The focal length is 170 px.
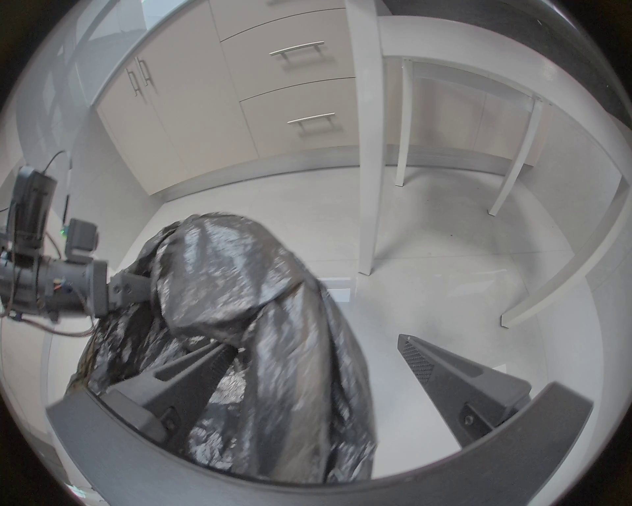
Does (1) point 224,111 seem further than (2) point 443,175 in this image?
No

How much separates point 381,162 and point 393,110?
45.9 centimetres

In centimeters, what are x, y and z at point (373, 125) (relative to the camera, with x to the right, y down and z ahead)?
(5.7, -12.7, 14.0)

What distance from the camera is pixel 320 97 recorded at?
1.349 feet

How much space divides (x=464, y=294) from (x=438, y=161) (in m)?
0.564

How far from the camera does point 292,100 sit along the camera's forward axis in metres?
0.423

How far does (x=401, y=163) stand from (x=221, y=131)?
0.645m

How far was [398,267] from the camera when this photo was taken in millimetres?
351

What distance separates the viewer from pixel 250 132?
51.1 cm

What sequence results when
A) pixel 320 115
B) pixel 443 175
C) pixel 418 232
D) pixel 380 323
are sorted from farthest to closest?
pixel 443 175 > pixel 320 115 > pixel 418 232 > pixel 380 323

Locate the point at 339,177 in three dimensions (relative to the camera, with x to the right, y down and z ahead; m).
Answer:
(0.087, -0.285, 0.610)

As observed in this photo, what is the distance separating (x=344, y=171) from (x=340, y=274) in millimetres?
461

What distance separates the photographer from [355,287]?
1.125 feet

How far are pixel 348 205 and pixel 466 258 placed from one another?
35.3cm

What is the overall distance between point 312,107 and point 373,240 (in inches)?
19.02

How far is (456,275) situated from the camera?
312mm

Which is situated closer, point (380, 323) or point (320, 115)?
point (380, 323)

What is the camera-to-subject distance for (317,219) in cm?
48.6

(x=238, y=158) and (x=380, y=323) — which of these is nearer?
(x=380, y=323)

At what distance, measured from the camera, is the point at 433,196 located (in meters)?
0.474

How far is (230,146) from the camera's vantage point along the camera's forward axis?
1.808 feet

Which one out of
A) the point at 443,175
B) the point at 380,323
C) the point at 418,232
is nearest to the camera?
the point at 380,323

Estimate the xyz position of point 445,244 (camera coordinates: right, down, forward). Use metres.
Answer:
(0.322, -0.020, 0.364)
